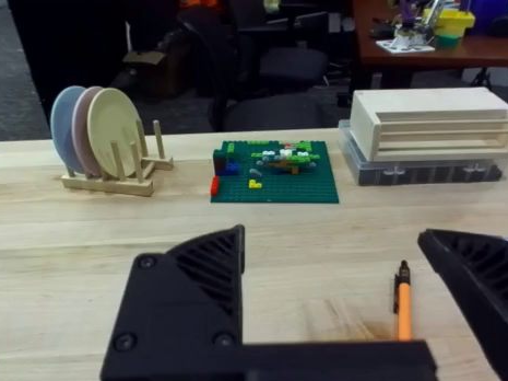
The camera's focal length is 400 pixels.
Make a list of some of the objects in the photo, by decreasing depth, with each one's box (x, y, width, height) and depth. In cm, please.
1. cardboard box: [123, 44, 68, 53]; 271.0 cm
2. black office chair: [227, 0, 102, 90]; 214.2 cm
3. black office chair: [178, 7, 146, 124]; 183.5 cm
4. yellow bin: [424, 9, 51, 28]; 145.3 cm
5. green lego baseplate: [211, 140, 128, 64]; 53.2 cm
6. wooden dish rack: [61, 120, 113, 76]; 52.7 cm
7. yellow plate: [87, 89, 53, 87]; 52.4 cm
8. blue plate: [50, 86, 35, 87]; 49.3 cm
9. pink plate: [72, 86, 31, 90]; 49.3 cm
10. orange pen: [393, 261, 19, 79]; 36.6 cm

